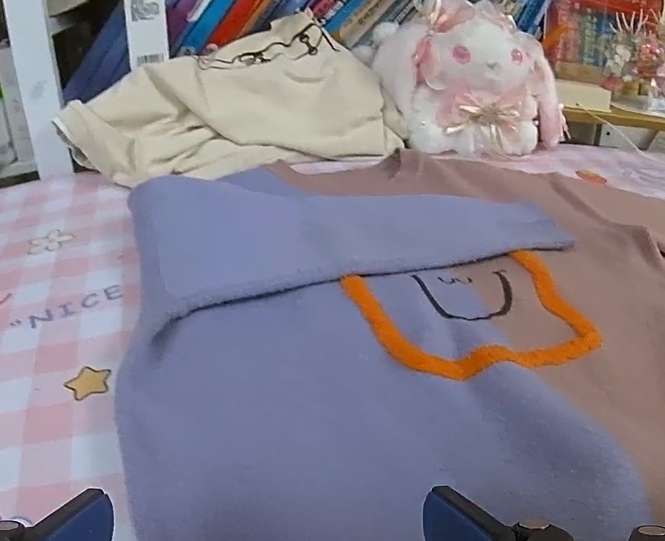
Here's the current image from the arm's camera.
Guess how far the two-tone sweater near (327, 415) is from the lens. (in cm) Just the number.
23.4
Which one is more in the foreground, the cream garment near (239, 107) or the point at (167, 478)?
point at (167, 478)
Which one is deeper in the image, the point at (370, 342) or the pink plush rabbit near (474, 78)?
pink plush rabbit near (474, 78)
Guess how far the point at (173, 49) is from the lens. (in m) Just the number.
0.566
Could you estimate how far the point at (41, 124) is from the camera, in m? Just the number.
0.486
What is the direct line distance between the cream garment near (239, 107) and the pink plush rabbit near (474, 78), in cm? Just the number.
23.4
